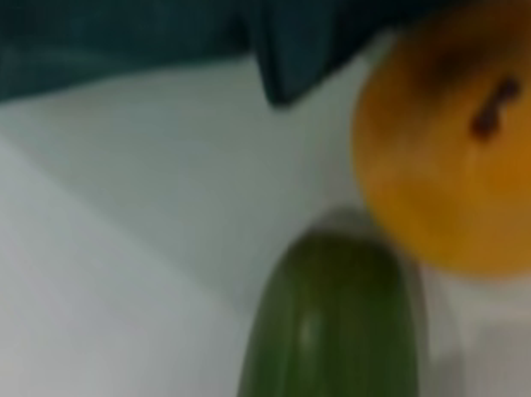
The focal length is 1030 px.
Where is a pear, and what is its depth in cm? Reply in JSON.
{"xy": [509, 127], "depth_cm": 23.5}
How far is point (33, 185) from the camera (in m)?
0.32
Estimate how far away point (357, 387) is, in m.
0.25
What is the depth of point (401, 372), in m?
0.26
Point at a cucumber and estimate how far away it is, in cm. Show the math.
Pixel: (322, 372)
Endpoints: (243, 362), (419, 376)
Apparent span = sqrt((419 - 243)**2 + (376 - 362)**2) = 177 px
Actual span ~ 4.5 cm
Depth = focal length * actual span / apparent span = 1030 * 4.5 / 177 = 26.2 cm
